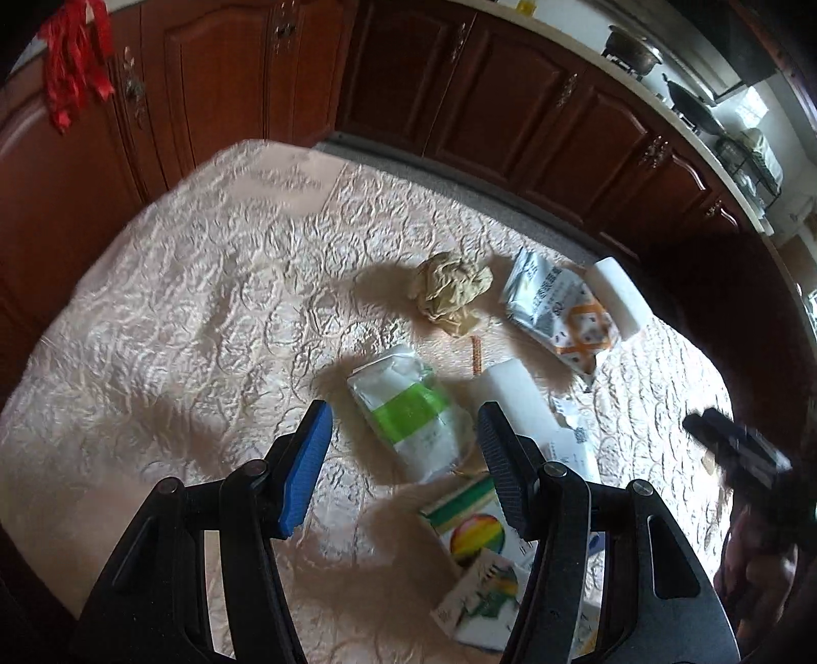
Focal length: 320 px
With y measured upward from the image's bottom edge, is the y of the crumpled beige paper ball greater than the y of the white sponge block at x=513, y=399? Answer: yes
Viewed upside down, would the white sponge block at x=513, y=399 look higher in the photo than the crumpled beige paper ball? Answer: yes
